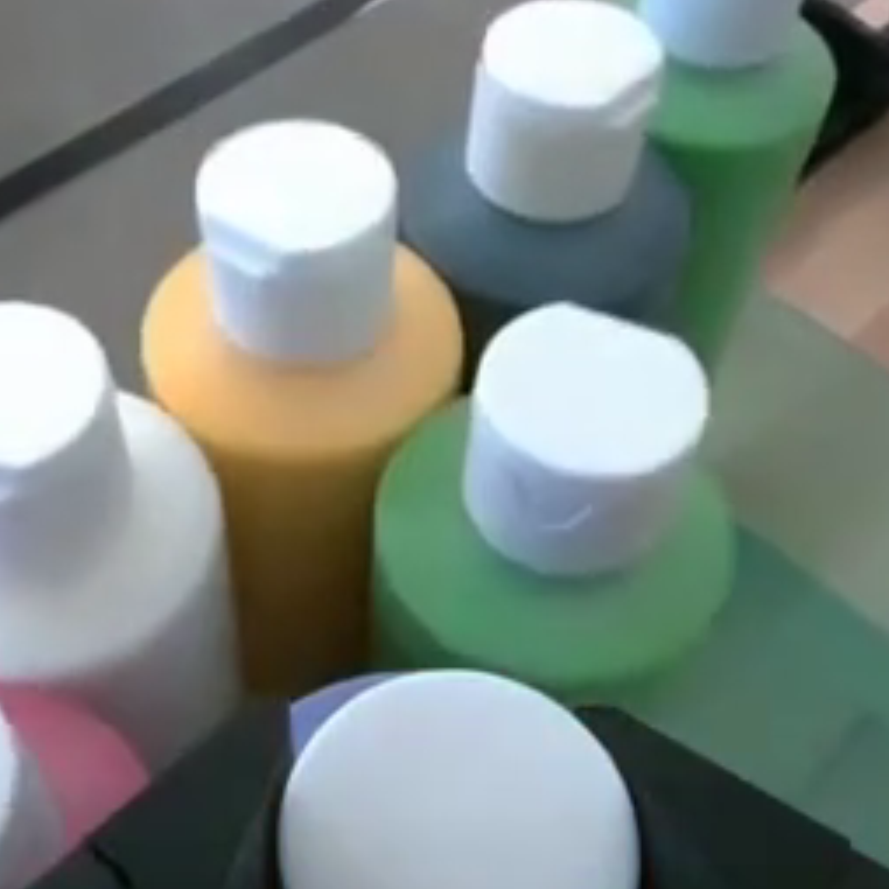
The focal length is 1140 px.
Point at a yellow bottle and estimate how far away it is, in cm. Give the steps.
Location: (299, 330)
Endpoints: (195, 437), (461, 349)
Size in the image = √((461 − 195)² + (437 − 349)²) = 280 px
Actual size ≈ 4.3 cm
Depth = focal length × actual size / size in the image = 1140 × 4.3 / 280 = 17.5 cm
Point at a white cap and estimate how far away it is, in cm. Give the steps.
Location: (292, 180)
Endpoints: (297, 120), (297, 362)
Size in the image = 362 − 120 = 242 px
Actual size ≈ 3.3 cm
Depth = focal length × actual size / size in the image = 1140 × 3.3 / 242 = 15.5 cm
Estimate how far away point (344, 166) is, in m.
0.15
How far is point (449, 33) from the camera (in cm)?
186.6
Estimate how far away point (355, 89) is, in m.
1.80
